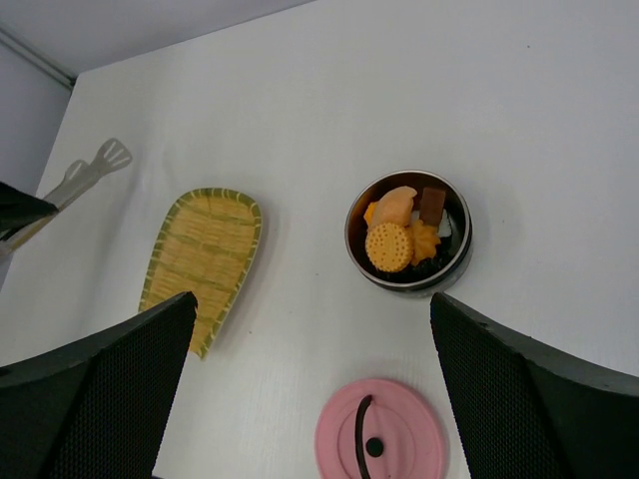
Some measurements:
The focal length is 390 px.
Taking depth into account, the pot near (414, 283) and the tray near (205, 253) are 31 centimetres apart.
Going straight from pixel (172, 227) to pixel (390, 381) covers 36 centimetres.
The actual distance between pixel (79, 419) and pixel (569, 173) is close to 44 centimetres.
Out of pixel (84, 254) and pixel (569, 173), the one further from the camera is pixel (84, 254).
The pot near (414, 283) sits 34 centimetres from the camera.
